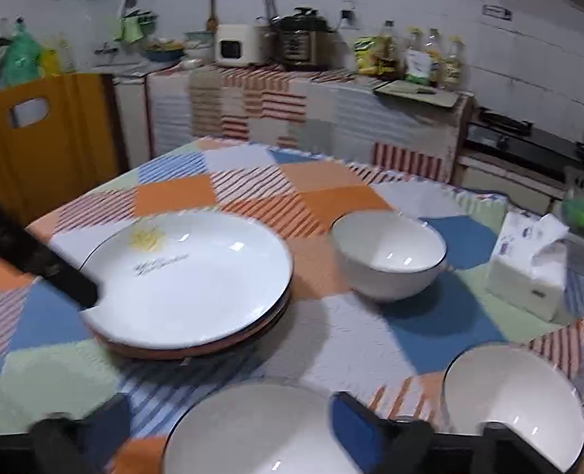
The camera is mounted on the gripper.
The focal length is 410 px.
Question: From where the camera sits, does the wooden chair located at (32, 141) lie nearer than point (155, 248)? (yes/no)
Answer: No.

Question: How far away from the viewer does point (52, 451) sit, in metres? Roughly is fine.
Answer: 0.06

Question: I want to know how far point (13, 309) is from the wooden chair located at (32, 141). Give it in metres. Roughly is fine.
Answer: 0.47

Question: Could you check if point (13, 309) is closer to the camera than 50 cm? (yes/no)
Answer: Yes.

